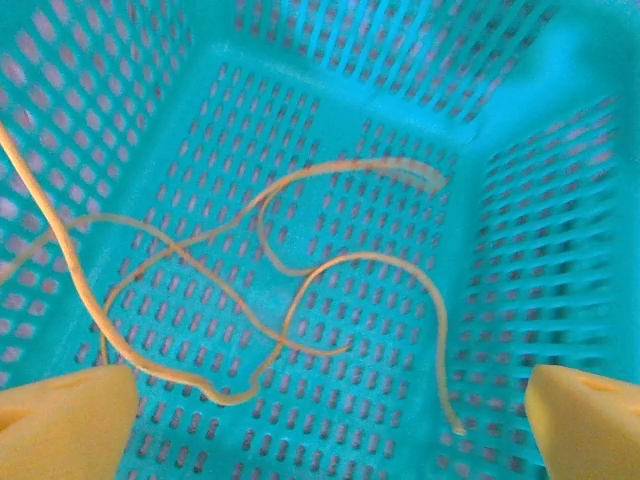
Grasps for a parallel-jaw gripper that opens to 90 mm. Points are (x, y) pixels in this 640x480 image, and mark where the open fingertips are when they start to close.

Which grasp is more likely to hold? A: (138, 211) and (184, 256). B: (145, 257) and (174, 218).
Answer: B

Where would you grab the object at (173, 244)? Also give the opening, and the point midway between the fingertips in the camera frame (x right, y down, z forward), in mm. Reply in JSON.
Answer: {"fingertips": [[153, 260], [176, 219]], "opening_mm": 25, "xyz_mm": [-84, -1, 207]}

